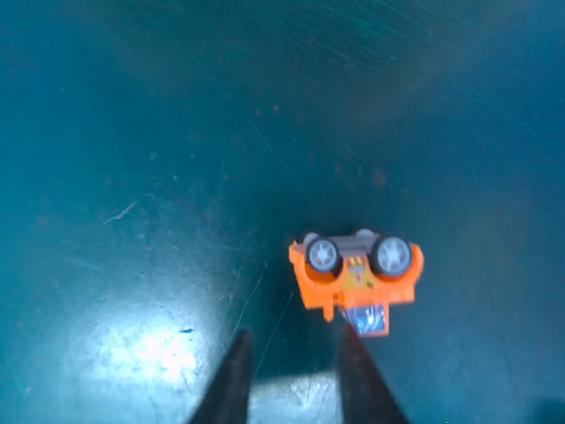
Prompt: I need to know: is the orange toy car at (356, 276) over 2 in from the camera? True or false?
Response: true

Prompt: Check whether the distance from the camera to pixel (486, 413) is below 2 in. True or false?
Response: false

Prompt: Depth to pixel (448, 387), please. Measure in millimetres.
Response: About 124 mm from the camera.

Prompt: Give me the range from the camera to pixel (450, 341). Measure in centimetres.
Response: I'd estimate 12.4 cm.

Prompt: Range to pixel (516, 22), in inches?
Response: Roughly 4.7 in.

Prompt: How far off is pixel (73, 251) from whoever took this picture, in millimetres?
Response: The depth is 116 mm.

